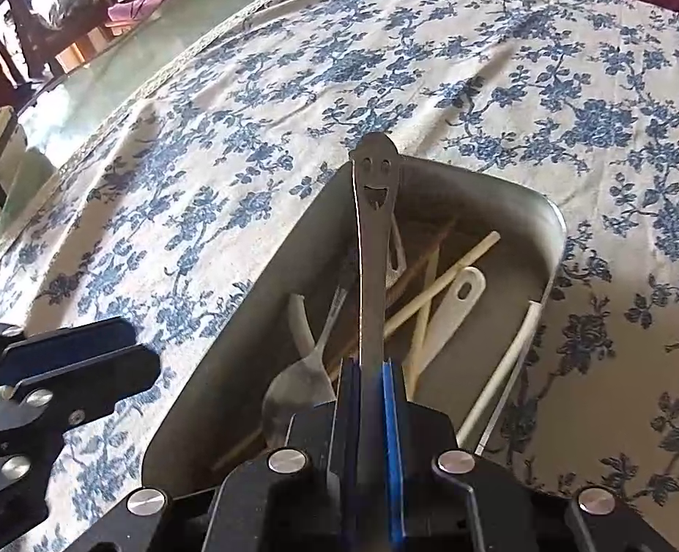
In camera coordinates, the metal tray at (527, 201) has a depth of 20.1 cm.
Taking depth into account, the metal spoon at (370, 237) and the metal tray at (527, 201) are 9.9 cm apart.
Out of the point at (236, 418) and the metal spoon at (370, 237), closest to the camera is the metal spoon at (370, 237).
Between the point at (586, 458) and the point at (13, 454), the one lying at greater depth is the point at (586, 458).
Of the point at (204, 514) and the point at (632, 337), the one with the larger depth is the point at (632, 337).
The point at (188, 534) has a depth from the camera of 7.0 cm.
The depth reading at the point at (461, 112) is 31.8 cm.
